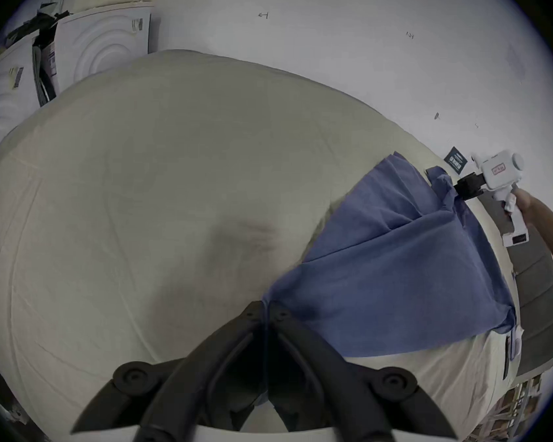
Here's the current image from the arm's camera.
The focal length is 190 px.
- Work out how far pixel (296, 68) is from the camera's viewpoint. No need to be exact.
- 27 inches.
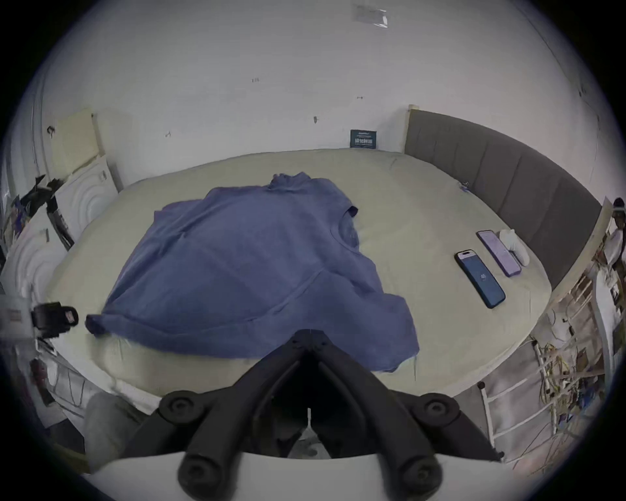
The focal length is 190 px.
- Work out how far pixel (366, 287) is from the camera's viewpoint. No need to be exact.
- 11 inches.
